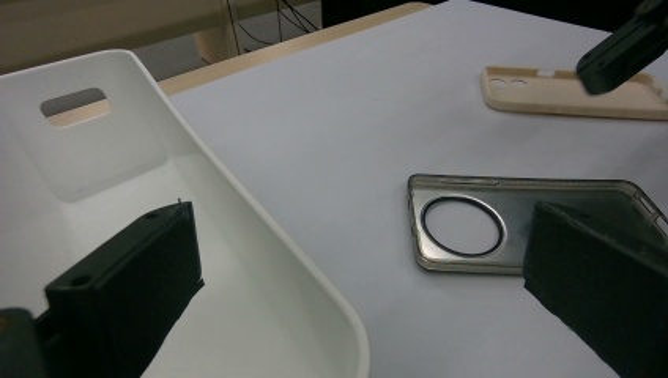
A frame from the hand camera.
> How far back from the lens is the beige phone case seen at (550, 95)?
It's roughly 14 inches from the lens.
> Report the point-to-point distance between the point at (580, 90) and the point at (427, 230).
Best guess: 10 inches.
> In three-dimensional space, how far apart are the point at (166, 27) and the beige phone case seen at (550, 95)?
Around 63 inches, point to point.
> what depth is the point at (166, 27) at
58 inches.
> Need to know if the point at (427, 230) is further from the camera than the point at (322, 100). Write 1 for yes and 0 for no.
0
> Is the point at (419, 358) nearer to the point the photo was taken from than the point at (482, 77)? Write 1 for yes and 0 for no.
1
